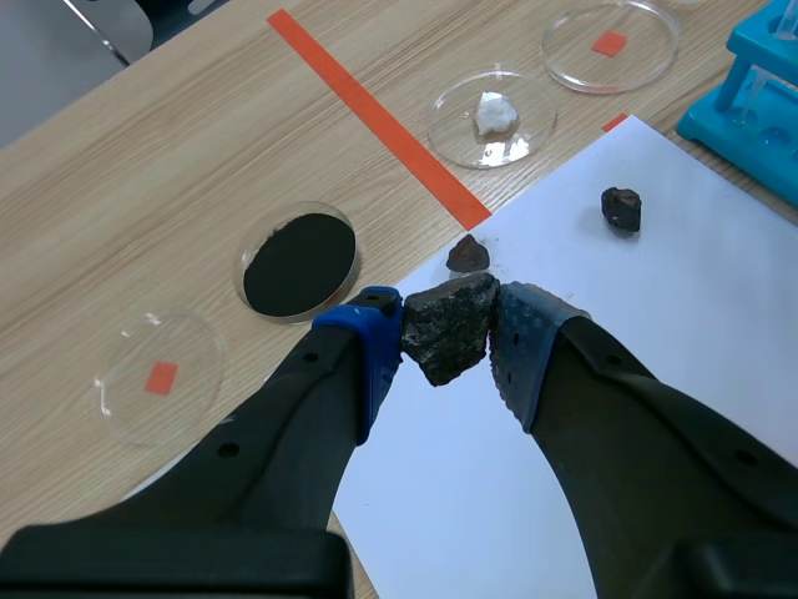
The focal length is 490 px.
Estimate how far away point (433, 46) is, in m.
0.396
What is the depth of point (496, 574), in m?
0.232
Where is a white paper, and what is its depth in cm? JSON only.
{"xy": [648, 325], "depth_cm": 26.5}
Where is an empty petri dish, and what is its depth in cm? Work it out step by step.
Location: (160, 378)
Edge pixels: (127, 442), (192, 316)
Span in pixels = sqrt((192 - 127)^2 + (442 - 316)^2) = 142 px
Actual span ≈ 9.0 cm
Distance from the camera = focal length * actual span / span in pixels = 490 * 9.0 / 142 = 31.1 cm
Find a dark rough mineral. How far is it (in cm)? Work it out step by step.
Location: (451, 327)
Edge pixels: (401, 349), (494, 315)
Span in pixels = sqrt((494 - 401)^2 + (349 - 315)^2) = 99 px
Actual span ≈ 2.8 cm
Distance from the camera = focal length * actual span / span in pixels = 490 * 2.8 / 99 = 13.9 cm
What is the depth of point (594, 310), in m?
0.275
